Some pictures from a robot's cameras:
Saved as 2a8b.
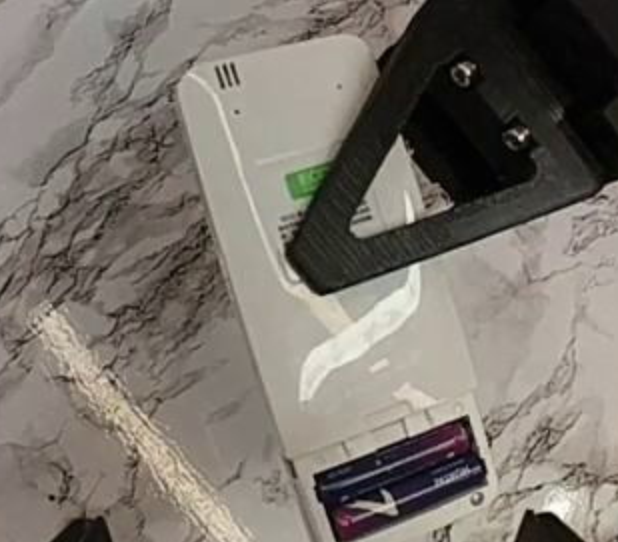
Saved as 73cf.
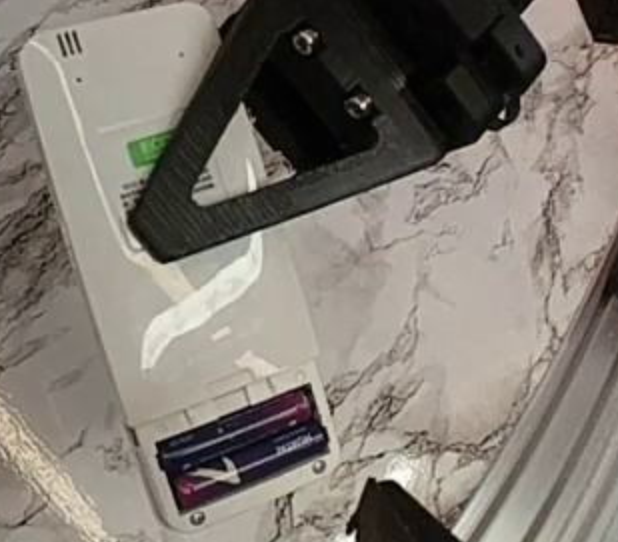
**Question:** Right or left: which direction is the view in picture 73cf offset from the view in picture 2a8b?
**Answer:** Right

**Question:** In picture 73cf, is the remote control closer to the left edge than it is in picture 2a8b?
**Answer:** Yes

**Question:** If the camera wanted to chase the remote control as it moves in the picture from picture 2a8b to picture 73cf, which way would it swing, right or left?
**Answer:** Left

